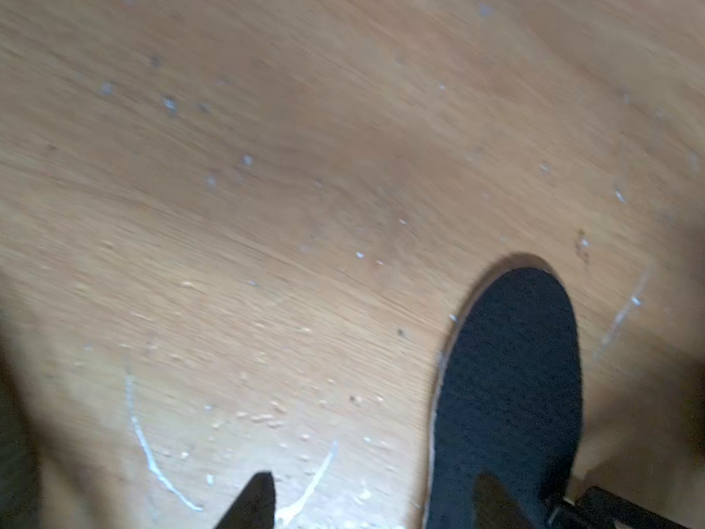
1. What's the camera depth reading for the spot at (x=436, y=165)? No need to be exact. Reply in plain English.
Looking through the camera, the spot at (x=436, y=165) is about 19 cm away.
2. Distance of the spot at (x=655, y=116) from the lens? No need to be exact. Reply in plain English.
The camera sees the spot at (x=655, y=116) at a depth of 20 cm.
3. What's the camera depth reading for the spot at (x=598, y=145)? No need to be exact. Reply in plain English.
From where the picture was taken, the spot at (x=598, y=145) is about 20 cm away.
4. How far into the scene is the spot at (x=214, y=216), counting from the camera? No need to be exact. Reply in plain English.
The estimated depth of the spot at (x=214, y=216) from the camera is 17 cm.
